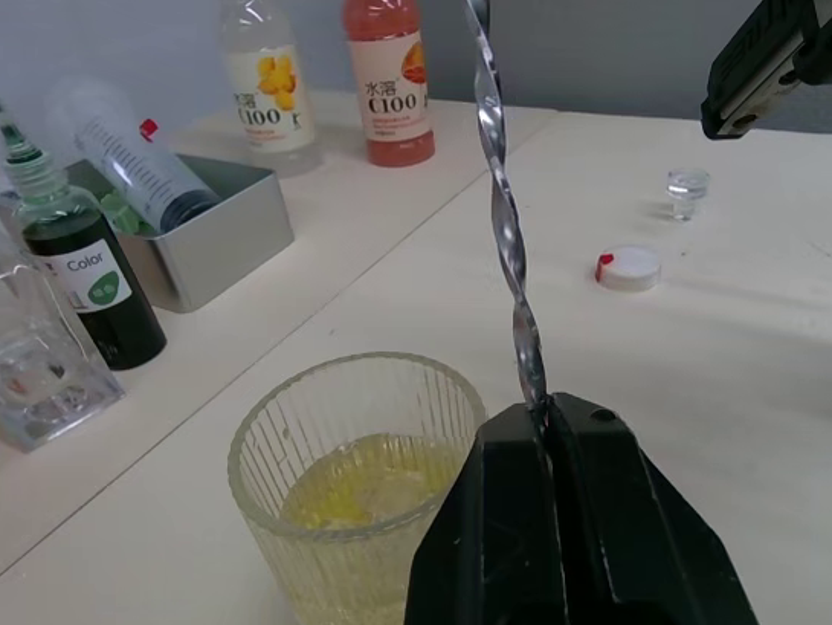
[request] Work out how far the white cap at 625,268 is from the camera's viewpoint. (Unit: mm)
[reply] Roughly 365 millimeters
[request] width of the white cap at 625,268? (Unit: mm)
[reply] Roughly 39 millimeters
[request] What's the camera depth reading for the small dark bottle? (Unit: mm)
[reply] Roughly 294 millimeters
